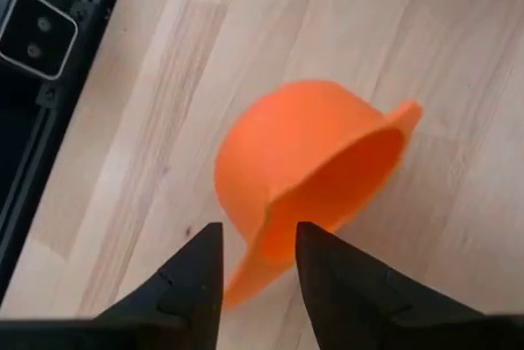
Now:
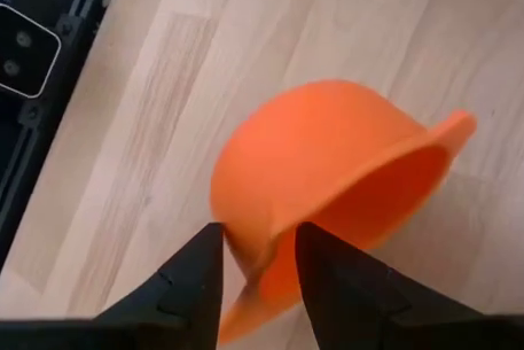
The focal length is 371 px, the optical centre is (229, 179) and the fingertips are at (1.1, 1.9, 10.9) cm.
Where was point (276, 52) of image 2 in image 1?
[282, 36]
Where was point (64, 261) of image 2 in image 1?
[87, 231]
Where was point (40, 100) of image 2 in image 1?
[58, 81]
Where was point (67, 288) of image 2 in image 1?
[89, 258]
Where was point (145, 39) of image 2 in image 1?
[157, 24]
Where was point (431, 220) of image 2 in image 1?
[415, 181]
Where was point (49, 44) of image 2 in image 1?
[67, 29]
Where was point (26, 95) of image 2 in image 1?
[47, 77]
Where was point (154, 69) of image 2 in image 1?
[166, 52]
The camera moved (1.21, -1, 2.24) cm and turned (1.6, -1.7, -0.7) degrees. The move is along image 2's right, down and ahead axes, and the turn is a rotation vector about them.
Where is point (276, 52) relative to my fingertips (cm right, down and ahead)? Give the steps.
In image 1: (282, 36)
Lens distortion: small
Without the rotation = (282, 36) rotated by (-1.6, 1.7, 0.7) degrees = (294, 48)
Disparity in x = 294 − 276 = 18 px
Pixels from centre = 294 − 229 = 65 px
Depth = (focal length × move right − pixels from centre × move ahead) ÷ disparity = (371 × 1.21 − 65 × 2.24) ÷ 18 = (448.91 − 145.6) ÷ 18 = 303.31 ÷ 18 = 16.9 cm
Right of the camera = (x − centre x) × depth ÷ focal length = (276 − 229) × 16.9 ÷ 371 = 2.1 cm
Down from the camera = (y − centre y) × depth ÷ focal length = (52 − 179) × 16.9 ÷ 371 = -5.8 cm
From the fingertips = (right, down, depth) − fingertips = (2.1, -5.8, 16.9) − (1.1, 1.9, 10.9) = (1.0, -7.7, 6.0) cm
Between the fingers? no
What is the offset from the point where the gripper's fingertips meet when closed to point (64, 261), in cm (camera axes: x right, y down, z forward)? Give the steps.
In image 1: (87, 231)
Lens distortion: small
Without the rotation = (87, 231) rotated by (-1.6, 1.7, 0.7) degrees = (98, 239)
Disparity in x = 98 − 64 = 34 px
Pixels from centre = 98 − 229 = -131 px
Depth = (focal length × move right − pixels from centre × move ahead) ÷ disparity = (371 × 1.21 − (-131) × 2.24) ÷ 34 = (448.91 − (-293.44)) ÷ 34 = 742.35 ÷ 34 = 21.8 cm
Right of the camera = (x − centre x) × depth ÷ focal length = (64 − 229) × 21.8 ÷ 371 = -9.7 cm
Down from the camera = (y − centre y) × depth ÷ focal length = (261 − 179) × 21.8 ÷ 371 = 4.8 cm
From the fingertips = (right, down, depth) − fingertips = (-9.7, 4.8, 21.8) − (1.1, 1.9, 10.9) = (-10.8, 2.9, 10.9) cm
Between the fingers? no
